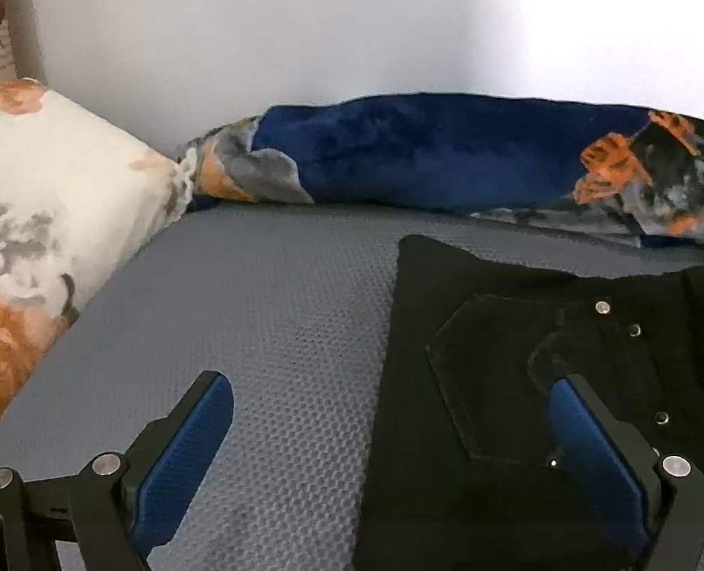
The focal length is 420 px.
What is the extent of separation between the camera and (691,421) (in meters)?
0.173

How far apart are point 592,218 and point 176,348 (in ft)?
1.241

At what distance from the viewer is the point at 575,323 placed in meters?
0.244

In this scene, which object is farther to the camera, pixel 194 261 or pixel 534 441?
pixel 194 261

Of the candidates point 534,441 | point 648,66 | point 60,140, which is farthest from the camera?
point 60,140

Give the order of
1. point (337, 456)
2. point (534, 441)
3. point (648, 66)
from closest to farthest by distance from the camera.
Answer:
point (534, 441) < point (337, 456) < point (648, 66)

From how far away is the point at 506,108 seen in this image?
33.9 centimetres

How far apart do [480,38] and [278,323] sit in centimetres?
33.5

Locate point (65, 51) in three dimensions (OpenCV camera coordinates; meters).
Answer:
(-0.493, -0.372, 0.507)

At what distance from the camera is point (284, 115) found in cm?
42.6

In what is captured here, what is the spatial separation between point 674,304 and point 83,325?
1.540 feet

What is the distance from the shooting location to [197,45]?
45.3cm

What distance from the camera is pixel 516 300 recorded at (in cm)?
26.1

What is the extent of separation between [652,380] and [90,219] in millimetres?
481

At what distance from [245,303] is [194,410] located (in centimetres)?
24.8

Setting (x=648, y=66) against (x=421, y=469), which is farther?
(x=648, y=66)

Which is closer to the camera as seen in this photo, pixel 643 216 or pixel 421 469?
pixel 421 469

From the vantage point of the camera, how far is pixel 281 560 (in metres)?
0.186

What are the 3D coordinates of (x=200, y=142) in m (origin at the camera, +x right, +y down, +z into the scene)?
(-0.185, -0.168, 0.466)

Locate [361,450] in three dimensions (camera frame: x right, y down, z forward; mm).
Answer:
(4, 97, 236)

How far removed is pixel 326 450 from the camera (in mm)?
237

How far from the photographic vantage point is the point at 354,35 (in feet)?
1.308

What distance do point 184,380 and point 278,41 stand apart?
1.237ft
